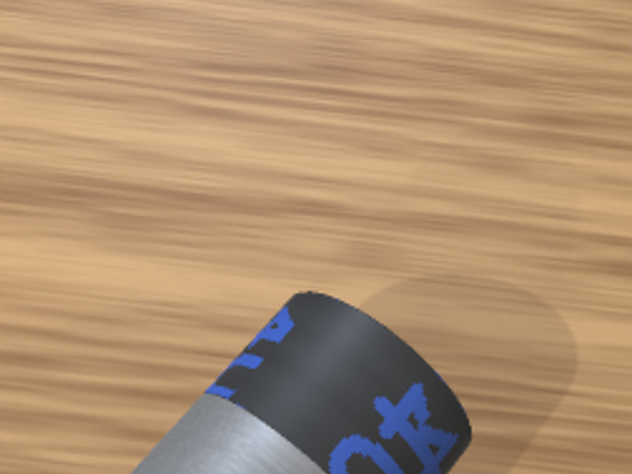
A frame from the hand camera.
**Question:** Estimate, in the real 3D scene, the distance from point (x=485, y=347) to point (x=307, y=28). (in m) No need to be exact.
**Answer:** ~0.06 meters

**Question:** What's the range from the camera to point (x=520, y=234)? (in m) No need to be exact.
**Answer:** ~0.13 meters

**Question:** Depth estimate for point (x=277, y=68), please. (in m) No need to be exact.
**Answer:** ~0.14 meters

